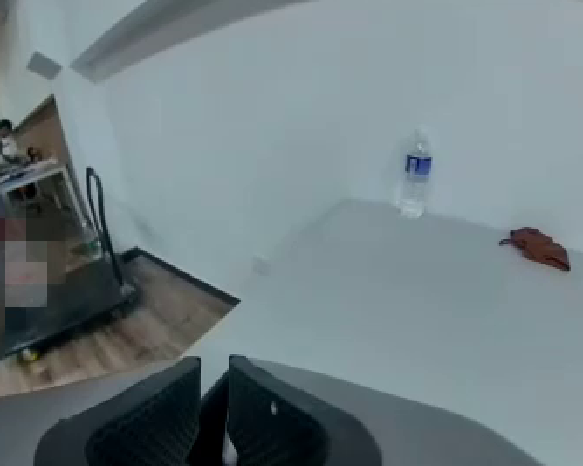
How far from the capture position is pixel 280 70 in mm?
738

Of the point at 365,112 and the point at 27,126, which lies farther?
the point at 27,126

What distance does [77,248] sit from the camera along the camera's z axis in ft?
6.103

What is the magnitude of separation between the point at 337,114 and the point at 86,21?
4.067 ft

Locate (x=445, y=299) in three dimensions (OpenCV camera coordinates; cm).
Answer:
(27.5, 11.3, 46.0)

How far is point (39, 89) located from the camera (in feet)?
4.852

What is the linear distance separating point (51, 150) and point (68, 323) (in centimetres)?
254.2

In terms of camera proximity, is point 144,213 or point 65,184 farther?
point 65,184

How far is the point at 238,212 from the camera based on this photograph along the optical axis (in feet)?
3.597

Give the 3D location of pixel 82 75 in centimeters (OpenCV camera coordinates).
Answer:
(-118.1, -98.4, 110.4)

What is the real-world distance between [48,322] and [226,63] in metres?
1.570

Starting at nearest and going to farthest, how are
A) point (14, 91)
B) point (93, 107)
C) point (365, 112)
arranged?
1. point (365, 112)
2. point (93, 107)
3. point (14, 91)

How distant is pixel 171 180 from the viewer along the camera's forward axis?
122.8cm

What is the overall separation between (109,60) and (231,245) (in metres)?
1.215

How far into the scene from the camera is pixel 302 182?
0.891 metres

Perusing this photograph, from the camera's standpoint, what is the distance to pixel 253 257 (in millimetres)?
1172

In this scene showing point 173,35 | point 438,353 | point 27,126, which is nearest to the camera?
point 438,353

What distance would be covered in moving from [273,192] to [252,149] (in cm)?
17.5

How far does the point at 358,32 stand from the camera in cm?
60.0

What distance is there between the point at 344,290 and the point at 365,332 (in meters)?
0.095

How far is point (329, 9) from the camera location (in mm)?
594

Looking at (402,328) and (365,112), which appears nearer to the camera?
(402,328)

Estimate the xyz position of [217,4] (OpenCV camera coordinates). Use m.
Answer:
(-0.189, -0.763, 0.690)
